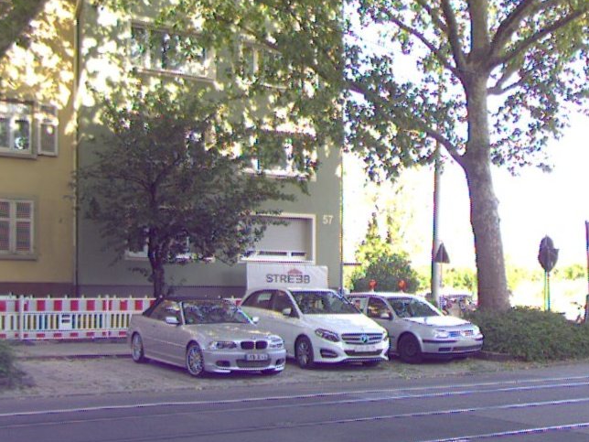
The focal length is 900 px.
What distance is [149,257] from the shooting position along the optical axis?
27.1 m

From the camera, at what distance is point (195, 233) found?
100 feet

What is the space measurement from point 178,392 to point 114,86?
17.9 metres

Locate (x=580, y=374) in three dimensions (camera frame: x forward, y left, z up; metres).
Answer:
(14.33, -4.59, -2.37)

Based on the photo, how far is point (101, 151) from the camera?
25283 millimetres

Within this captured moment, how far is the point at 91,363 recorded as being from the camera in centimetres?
1644

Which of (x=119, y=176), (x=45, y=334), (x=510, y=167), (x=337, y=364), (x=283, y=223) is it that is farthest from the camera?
(x=283, y=223)

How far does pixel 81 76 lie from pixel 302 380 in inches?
487

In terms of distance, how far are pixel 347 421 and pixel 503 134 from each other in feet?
48.2

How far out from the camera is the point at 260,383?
13.3m

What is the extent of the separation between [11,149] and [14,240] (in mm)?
2610

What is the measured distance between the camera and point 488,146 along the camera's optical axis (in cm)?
2665

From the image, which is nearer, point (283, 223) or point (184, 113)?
point (184, 113)

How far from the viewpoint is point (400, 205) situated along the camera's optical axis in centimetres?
6587

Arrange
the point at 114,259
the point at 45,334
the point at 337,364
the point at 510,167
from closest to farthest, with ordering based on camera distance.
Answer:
the point at 337,364 < the point at 45,334 < the point at 510,167 < the point at 114,259

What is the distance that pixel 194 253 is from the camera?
29.8m

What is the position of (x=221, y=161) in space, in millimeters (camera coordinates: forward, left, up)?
(25211, 2014, 1574)

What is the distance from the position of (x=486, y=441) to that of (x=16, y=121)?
27.1m

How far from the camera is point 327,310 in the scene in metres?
17.9

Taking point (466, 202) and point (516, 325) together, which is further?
point (466, 202)

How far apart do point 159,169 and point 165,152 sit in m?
0.50

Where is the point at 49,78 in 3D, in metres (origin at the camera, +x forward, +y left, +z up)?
(28.05, 7.52, 4.19)

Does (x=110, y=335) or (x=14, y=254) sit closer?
(x=110, y=335)
